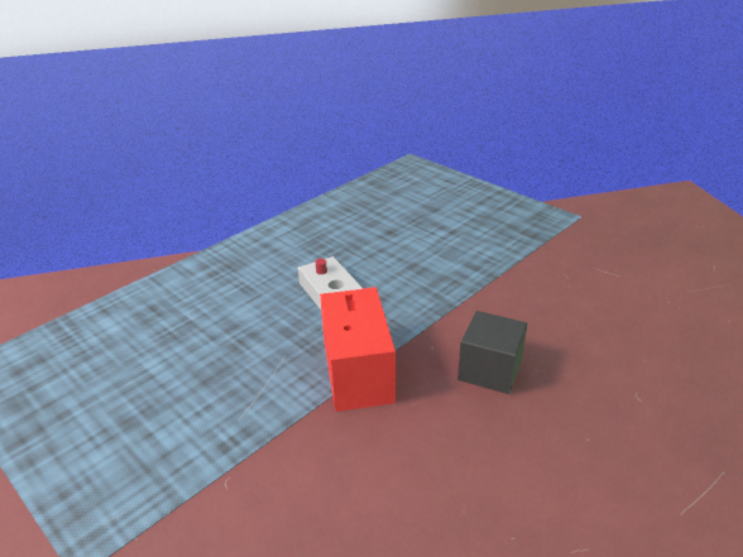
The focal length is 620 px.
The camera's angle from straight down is 55°.
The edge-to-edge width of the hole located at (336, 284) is 12 millimetres.
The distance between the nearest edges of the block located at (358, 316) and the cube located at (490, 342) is 43 millimetres.
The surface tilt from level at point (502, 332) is 0°.
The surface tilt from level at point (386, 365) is 90°.
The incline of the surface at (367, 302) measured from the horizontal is 0°.
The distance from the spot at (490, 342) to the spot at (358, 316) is 83 millimetres.
